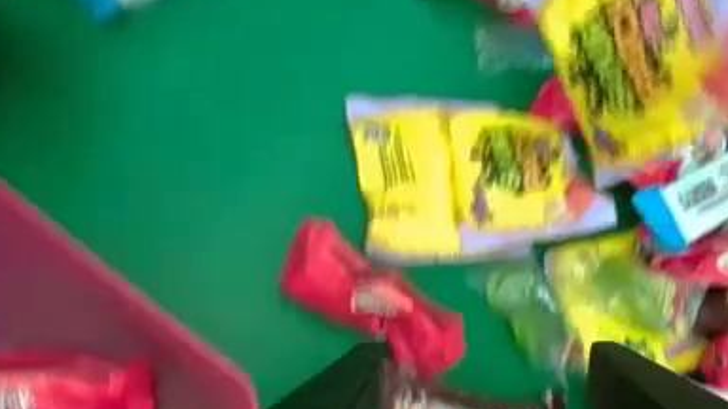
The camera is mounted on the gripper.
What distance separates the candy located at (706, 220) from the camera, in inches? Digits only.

11.5

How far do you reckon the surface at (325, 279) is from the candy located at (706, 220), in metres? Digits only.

0.190

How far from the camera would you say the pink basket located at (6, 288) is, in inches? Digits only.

9.7

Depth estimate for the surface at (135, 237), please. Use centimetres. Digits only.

26.4

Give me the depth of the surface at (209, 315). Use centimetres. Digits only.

25.8

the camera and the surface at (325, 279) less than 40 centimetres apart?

Yes

